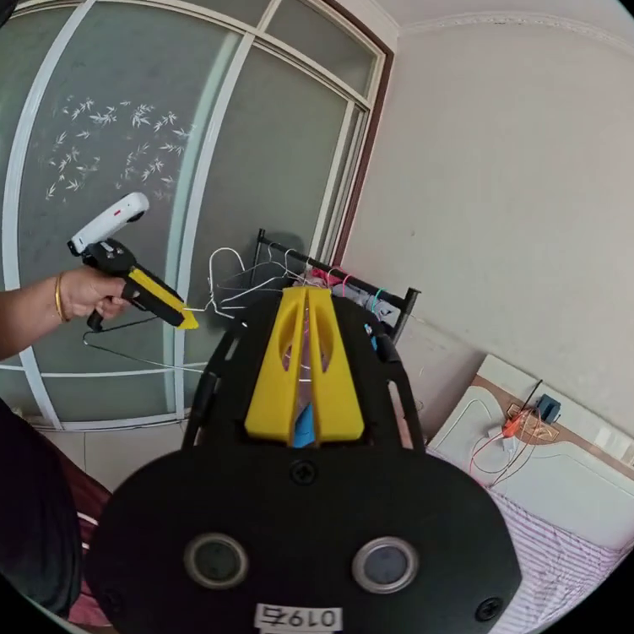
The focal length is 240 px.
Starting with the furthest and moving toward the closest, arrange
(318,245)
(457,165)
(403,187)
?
(318,245) → (403,187) → (457,165)

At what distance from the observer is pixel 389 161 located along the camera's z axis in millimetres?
1466

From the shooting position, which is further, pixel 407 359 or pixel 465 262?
pixel 407 359

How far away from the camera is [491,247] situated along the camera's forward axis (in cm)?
109.3

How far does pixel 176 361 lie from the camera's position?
1488 mm

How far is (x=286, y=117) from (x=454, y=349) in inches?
69.74

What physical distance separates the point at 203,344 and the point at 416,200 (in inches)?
71.72

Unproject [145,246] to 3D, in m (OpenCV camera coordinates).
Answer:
(-0.945, -0.366, 1.048)

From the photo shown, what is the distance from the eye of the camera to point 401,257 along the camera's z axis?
153.5 centimetres

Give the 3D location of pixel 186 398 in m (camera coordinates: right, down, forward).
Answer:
(-1.049, 0.693, 1.700)

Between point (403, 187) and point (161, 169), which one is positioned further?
point (403, 187)

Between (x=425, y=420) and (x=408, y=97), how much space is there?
2.354 meters

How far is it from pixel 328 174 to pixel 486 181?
1099 mm

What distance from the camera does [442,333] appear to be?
1.390m

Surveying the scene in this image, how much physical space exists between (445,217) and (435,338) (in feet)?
2.526

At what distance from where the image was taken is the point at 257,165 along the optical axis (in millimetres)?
1193

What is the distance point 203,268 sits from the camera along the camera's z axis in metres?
1.326

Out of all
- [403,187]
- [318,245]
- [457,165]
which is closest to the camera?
[457,165]

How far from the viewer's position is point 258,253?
153.2cm

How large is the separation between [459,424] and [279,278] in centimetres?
156.2

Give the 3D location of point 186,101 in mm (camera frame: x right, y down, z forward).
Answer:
(-655, -1063, 749)

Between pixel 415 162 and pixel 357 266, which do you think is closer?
pixel 415 162

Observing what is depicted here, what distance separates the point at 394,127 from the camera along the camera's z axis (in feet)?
4.495
